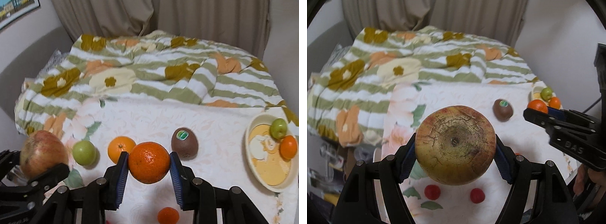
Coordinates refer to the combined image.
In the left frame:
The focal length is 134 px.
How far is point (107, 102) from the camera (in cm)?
37.0
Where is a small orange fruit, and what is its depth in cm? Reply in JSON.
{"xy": [168, 216], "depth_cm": 17.0}
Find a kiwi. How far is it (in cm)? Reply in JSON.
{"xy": [184, 143], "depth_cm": 22.9}
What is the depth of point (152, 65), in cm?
73.5
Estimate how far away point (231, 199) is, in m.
0.06
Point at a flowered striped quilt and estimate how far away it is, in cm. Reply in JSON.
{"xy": [148, 76], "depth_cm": 68.6}
